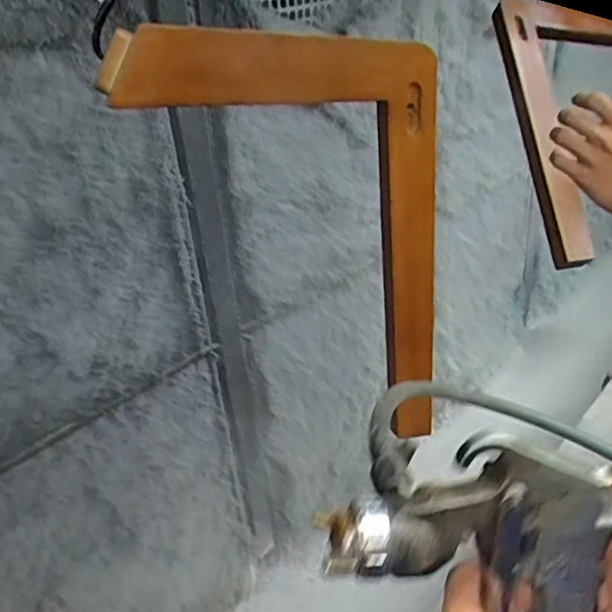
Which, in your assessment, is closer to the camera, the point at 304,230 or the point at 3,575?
the point at 3,575

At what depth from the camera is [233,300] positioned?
1.813m

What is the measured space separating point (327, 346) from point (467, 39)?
1.089 metres

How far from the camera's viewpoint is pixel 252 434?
6.712 feet

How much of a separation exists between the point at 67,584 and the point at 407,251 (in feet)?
5.191

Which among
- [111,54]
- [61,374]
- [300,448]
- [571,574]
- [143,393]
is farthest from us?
[300,448]

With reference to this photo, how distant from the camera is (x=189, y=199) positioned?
5.169ft

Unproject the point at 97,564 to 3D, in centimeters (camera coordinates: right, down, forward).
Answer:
(-60.2, 74.6, 177.8)

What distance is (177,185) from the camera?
153.1 centimetres

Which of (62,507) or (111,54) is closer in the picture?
(111,54)

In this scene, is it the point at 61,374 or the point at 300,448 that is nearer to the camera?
the point at 61,374

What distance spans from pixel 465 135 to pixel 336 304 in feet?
2.829

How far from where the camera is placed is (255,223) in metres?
1.777

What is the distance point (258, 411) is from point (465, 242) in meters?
1.216

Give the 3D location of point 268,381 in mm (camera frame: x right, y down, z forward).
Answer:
(-123, 250, 2033)

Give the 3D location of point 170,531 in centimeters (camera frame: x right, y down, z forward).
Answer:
(-42.7, 70.7, 193.7)

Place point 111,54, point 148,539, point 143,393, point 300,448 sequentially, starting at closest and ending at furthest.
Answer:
point 111,54 → point 143,393 → point 148,539 → point 300,448

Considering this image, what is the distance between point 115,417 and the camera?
165.3 centimetres

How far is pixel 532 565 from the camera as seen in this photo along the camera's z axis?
0.251 meters

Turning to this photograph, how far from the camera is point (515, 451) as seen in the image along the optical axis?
0.231 meters

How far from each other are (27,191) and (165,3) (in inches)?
20.21

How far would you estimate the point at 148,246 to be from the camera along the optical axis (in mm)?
1544

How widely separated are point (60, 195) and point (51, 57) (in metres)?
0.290
